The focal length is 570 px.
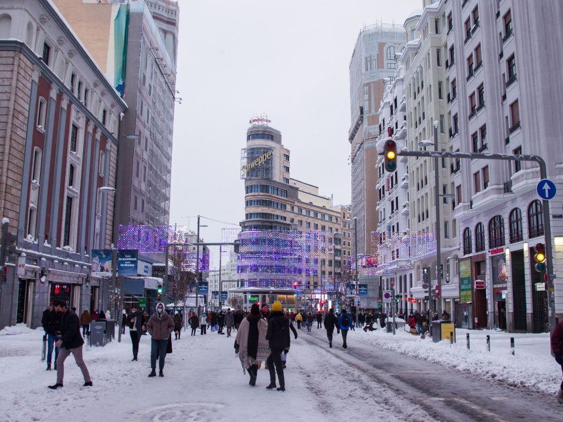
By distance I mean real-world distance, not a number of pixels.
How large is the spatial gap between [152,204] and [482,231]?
4012cm

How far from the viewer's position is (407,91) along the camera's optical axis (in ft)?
207

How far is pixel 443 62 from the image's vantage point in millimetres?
53480

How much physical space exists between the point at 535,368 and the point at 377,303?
202 ft

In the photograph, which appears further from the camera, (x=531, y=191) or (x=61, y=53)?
(x=61, y=53)

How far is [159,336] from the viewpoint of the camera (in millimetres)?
13820

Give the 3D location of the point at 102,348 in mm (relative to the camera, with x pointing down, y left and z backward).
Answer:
(5334, 6945, -22273)

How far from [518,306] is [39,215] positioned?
30478mm

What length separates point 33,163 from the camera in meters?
35.1

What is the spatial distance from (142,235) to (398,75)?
123 feet

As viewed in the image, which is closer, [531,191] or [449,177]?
[531,191]

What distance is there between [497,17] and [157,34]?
42216 millimetres

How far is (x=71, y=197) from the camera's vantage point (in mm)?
42677

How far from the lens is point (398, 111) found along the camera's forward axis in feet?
222

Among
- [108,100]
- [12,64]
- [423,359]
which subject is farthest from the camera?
[108,100]

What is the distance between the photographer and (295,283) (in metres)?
75.0

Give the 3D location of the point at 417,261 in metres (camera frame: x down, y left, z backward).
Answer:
(5.07, -13.73, -57.33)

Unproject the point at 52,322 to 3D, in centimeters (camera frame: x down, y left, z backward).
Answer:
(289, 593, -1490)

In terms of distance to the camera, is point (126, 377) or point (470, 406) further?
point (126, 377)

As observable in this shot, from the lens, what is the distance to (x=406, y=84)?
208 feet

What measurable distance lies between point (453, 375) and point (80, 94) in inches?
1479

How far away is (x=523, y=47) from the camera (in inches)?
1325

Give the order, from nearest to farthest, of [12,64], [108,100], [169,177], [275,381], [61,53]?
[275,381] < [12,64] < [61,53] < [108,100] < [169,177]
